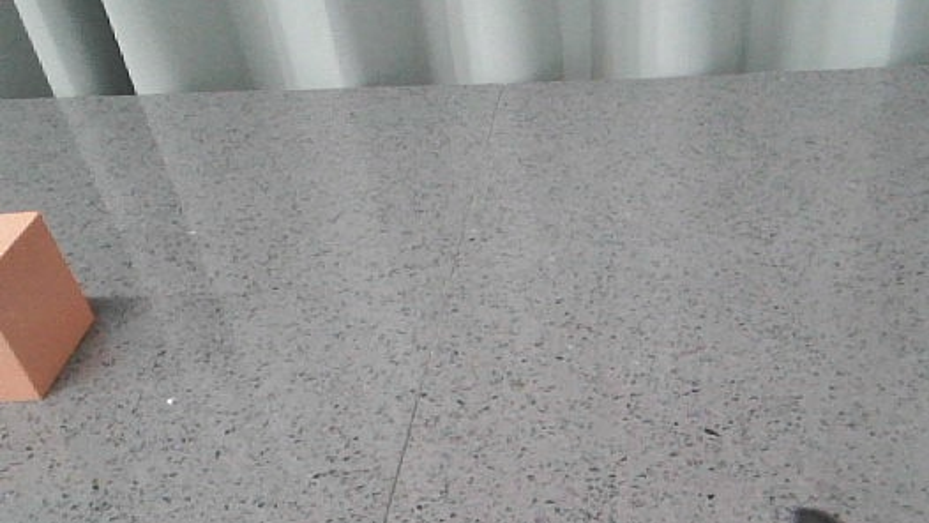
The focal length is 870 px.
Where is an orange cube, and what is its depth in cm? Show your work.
Location: (45, 311)
Endpoints: (46, 228), (46, 391)
Span in the image = 391 - 228 = 163 px
Physical span ~ 7.3 cm
Distance from the camera = focal length * physical span / span in the image = 870 * 7.3 / 163 = 39.0 cm
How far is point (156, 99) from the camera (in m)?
0.644
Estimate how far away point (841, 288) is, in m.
0.416
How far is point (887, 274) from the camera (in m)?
0.423
